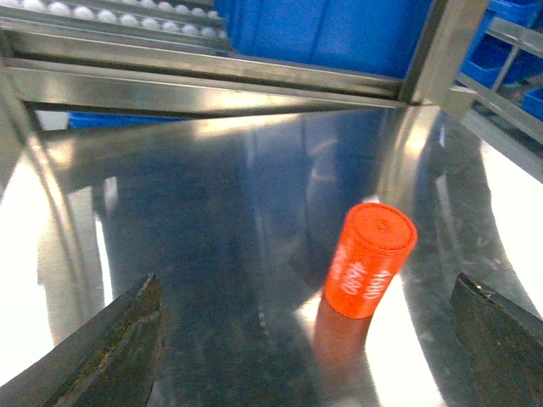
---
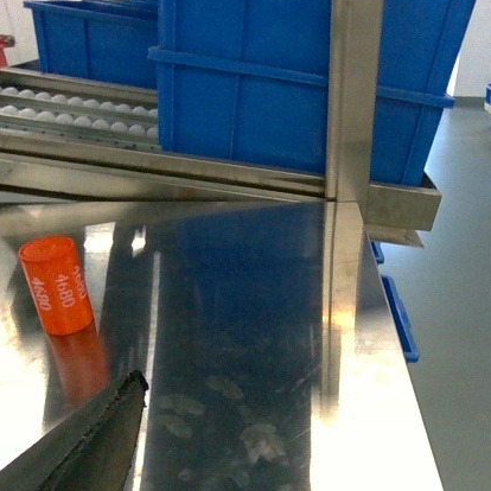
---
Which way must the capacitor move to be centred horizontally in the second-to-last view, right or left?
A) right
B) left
B) left
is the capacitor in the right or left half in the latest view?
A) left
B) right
A) left
